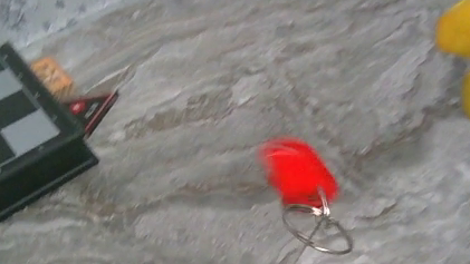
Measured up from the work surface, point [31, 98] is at 4 cm.
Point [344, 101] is 0 cm above the work surface.
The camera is 32 cm above the work surface.
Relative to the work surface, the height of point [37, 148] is 4 cm.
